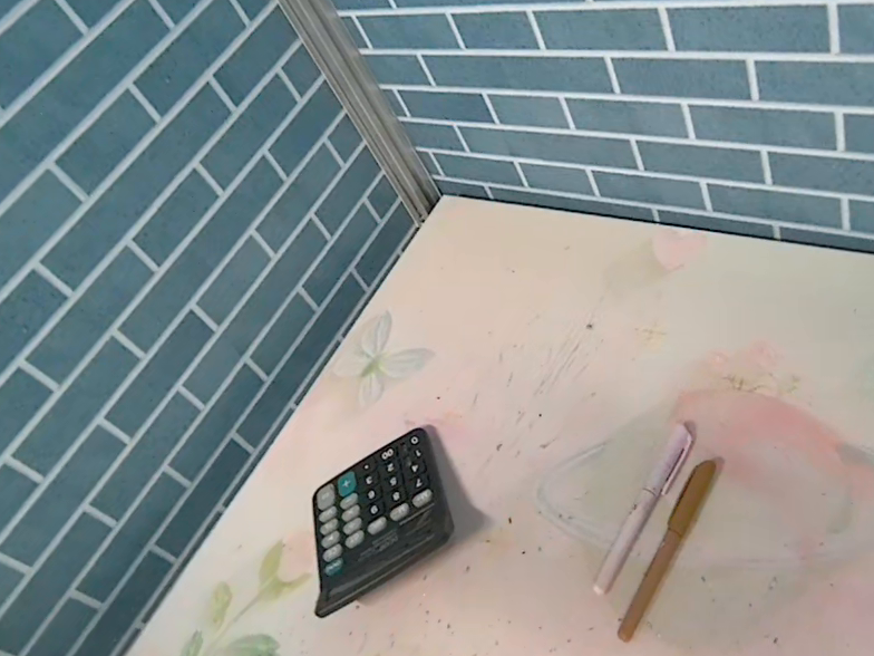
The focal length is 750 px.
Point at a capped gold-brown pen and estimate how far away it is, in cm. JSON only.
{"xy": [668, 552], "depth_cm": 54.6}
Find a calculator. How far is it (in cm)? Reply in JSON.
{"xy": [380, 515], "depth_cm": 63.1}
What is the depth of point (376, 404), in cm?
73.9
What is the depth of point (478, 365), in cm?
71.9
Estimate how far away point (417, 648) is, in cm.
57.9
